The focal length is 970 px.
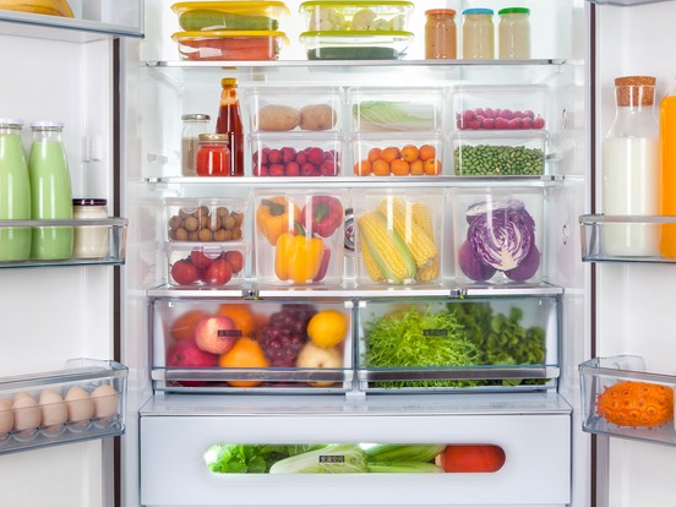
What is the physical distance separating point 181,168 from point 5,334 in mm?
763

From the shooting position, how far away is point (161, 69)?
2.77m

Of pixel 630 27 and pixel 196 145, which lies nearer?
pixel 630 27

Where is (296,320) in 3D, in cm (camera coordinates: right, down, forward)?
(-12, 19, 277)

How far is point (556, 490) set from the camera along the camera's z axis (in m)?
2.57

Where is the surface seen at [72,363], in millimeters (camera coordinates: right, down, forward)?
(-667, 276, 2448)

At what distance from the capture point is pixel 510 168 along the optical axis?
2.72 metres

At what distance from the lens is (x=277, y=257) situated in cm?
279

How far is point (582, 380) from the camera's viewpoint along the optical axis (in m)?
2.27

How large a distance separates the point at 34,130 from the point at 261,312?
33.6 inches

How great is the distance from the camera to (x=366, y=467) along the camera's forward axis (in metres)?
2.66

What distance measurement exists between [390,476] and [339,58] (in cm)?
116

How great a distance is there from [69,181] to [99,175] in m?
0.17

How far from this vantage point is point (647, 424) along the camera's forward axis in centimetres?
217

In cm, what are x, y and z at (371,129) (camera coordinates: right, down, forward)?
(10, -36, 277)

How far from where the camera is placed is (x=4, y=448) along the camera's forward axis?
7.01ft

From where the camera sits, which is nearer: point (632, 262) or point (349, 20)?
point (632, 262)

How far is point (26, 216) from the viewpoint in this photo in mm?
2181

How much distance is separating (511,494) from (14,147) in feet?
5.04

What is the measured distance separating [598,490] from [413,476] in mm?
484
